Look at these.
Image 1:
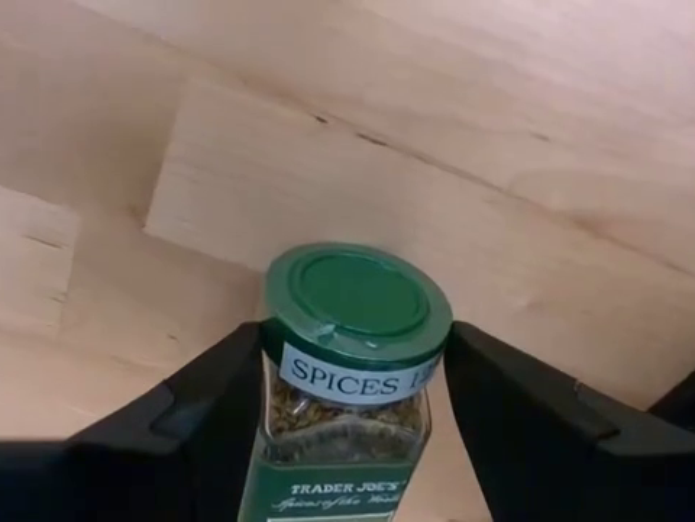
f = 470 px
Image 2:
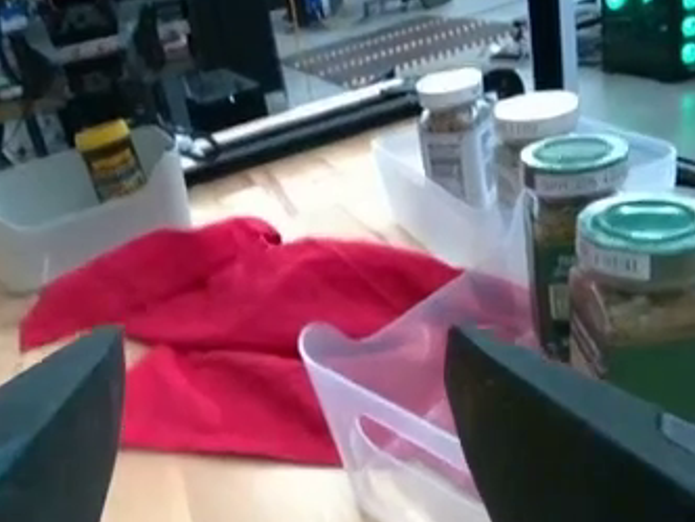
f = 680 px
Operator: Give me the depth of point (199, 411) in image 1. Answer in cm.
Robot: Roughly 6.5 centimetres.
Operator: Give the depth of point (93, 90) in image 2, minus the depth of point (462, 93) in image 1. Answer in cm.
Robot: 43.6 centimetres.
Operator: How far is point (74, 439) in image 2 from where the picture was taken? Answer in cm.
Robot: Roughly 7.8 centimetres.
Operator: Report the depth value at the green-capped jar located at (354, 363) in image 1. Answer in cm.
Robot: Roughly 9.2 centimetres.
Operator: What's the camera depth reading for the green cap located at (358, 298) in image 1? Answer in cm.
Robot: Roughly 10.7 centimetres.
